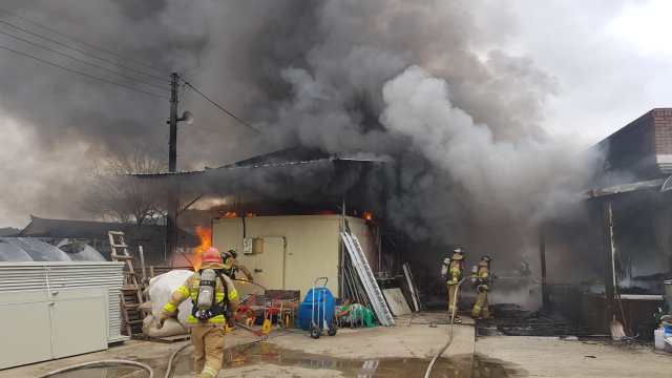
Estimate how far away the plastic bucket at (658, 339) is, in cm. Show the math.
Endpoints: (659, 328), (659, 350)
Actual size ≈ 34.4 cm
Size in the image = 350 - 328 = 22 px
Focal length ≈ 430 px
Depth = focal length · actual size / size in the image = 430 · 34.4 / 22 = 672.4 cm
